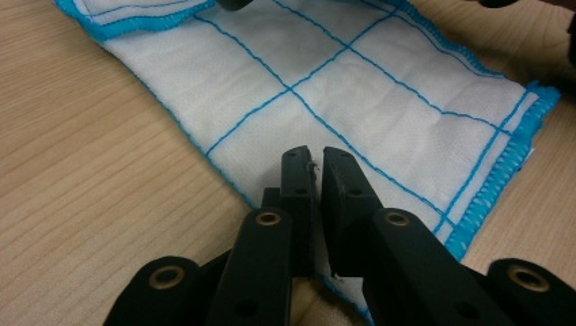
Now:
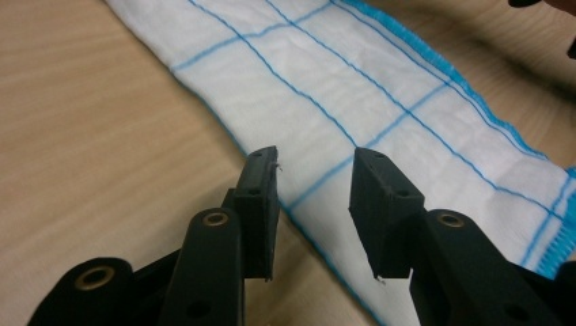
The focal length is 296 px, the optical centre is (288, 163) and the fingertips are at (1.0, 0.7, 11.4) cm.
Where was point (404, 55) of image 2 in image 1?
out of view
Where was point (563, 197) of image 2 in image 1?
[515, 113]
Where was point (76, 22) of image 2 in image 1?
out of view
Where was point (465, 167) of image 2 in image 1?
[408, 95]
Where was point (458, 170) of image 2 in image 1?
[400, 98]
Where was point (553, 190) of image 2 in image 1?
[505, 107]
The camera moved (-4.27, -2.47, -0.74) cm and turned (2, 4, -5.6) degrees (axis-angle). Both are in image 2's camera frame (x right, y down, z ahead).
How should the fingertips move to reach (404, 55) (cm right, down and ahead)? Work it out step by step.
Same point in image 1: out of view, so can't triangulate
Depth by eye ≈ 18.7 cm
Right of the camera = (x - centre x) · depth / focal length = (404 - 288) · 18.7 / 296 = 7.3 cm
Down from the camera = (y - centre y) · depth / focal length = (55 - 163) · 18.7 / 296 = -6.8 cm
Offset = (right, down, depth) - fingertips = (7.3, -6.8, 18.7) - (1.0, 0.7, 11.4) = (6.3, -7.5, 7.3) cm
Between the fingers? no
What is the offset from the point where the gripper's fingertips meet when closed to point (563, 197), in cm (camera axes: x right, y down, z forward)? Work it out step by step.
Same point in image 1: (515, 113)
Lens distortion: small
With the camera's turn undone = (515, 113) rotated by (-2, -4, 5.6) degrees = (486, 146)
Shift in x = 486 - 563 = -77 px
Pixels from centre = 486 - 288 = 198 px
Depth = (focal length · move right - pixels from centre · move ahead) / shift = (296 · (-4.27) - 198 · (-0.74)) / (-77) = (-1263.92 - (-146.52)) / (-77) = -1117.4 / (-77) = 14.5 cm
Right of the camera = (x - centre x) · depth / focal length = (563 - 288) · 14.5 / 296 = 13.5 cm
Down from the camera = (y - centre y) · depth / focal length = (197 - 163) · 14.5 / 296 = 1.7 cm
Offset = (right, down, depth) - fingertips = (13.5, 1.7, 14.5) - (1.0, 0.7, 11.4) = (12.5, 1.0, 3.1) cm
Between the fingers? no
